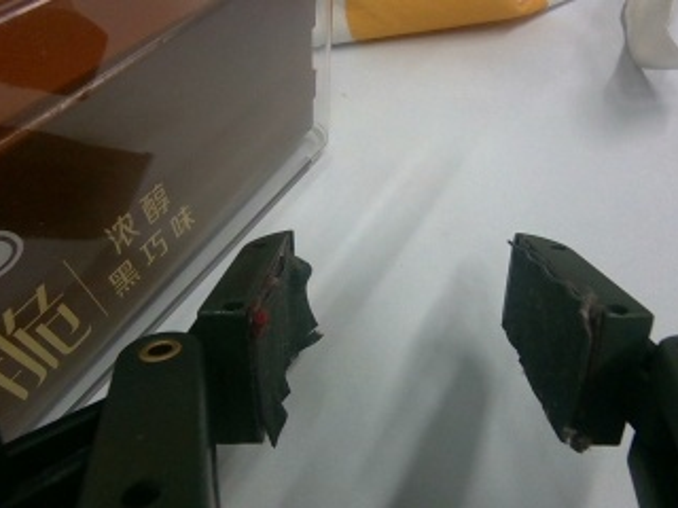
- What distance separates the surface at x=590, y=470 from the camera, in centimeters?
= 10.2
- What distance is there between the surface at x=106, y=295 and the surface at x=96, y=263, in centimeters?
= 1.0
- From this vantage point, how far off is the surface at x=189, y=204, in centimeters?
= 10.9
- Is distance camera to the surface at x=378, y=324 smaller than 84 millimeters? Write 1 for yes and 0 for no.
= 0
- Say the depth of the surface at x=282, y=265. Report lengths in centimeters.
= 8.6
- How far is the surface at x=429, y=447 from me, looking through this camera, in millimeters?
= 104
